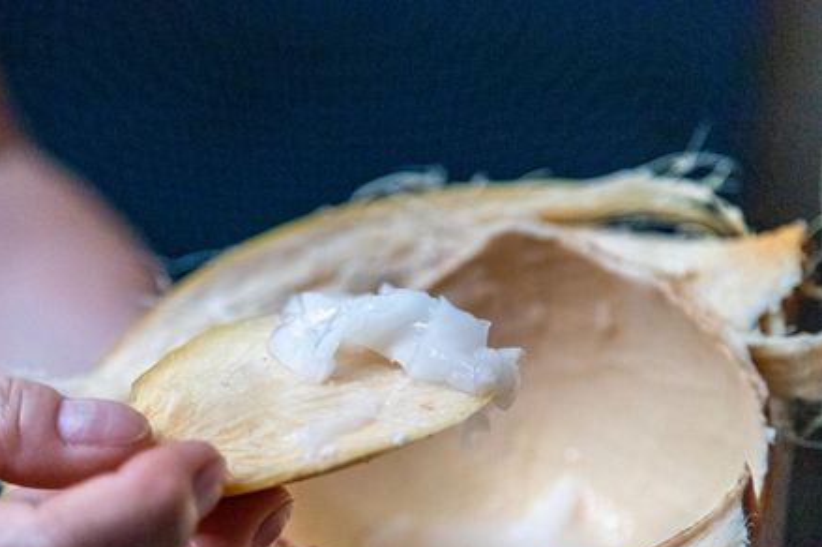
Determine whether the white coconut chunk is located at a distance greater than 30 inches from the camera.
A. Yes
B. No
B
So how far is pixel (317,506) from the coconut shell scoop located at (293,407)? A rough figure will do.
2 inches.
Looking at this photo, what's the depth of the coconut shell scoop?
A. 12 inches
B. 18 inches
A
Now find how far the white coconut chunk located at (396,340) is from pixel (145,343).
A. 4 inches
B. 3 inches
B
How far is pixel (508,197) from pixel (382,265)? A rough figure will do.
1 inch.
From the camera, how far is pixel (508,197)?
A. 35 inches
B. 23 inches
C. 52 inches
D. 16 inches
D
